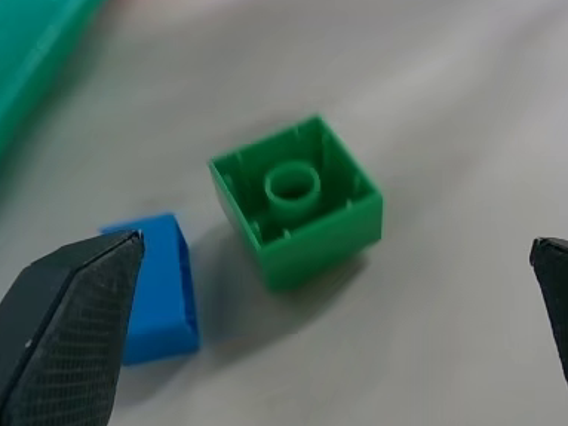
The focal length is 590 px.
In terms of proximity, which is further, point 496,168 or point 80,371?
point 496,168

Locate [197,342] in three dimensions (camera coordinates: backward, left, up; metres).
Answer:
(-0.152, 0.022, -0.033)

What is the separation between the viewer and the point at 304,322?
0.504 feet

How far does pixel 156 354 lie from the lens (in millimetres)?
150

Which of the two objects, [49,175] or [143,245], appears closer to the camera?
[143,245]

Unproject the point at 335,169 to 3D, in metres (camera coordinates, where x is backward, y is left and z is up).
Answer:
(-0.162, -0.014, 0.012)

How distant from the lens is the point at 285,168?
0.158 meters

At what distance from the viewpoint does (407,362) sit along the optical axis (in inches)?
5.53

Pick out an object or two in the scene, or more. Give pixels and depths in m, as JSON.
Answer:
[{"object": "green block", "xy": [298, 202], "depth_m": 0.151}]

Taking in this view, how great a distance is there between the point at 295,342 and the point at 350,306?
0.017 m

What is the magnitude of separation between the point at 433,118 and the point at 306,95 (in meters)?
0.044

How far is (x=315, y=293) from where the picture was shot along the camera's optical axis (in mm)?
159

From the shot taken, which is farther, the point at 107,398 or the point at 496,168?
the point at 496,168

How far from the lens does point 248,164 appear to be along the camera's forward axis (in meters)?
0.163

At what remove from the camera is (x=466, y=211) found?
0.164 m

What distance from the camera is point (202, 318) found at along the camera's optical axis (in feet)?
0.521

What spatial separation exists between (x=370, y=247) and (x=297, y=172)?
29 mm

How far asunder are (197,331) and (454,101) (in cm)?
11.1
